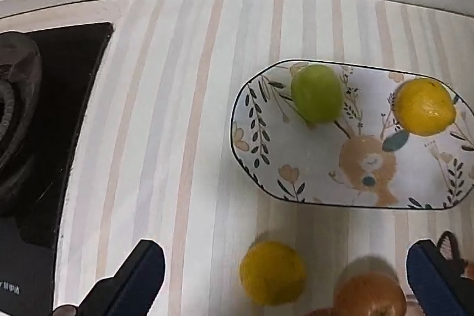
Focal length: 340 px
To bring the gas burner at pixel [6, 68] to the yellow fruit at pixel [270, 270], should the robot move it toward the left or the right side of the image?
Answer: right
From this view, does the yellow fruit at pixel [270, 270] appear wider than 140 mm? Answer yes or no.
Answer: no
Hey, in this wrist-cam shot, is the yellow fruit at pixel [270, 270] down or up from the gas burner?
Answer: down
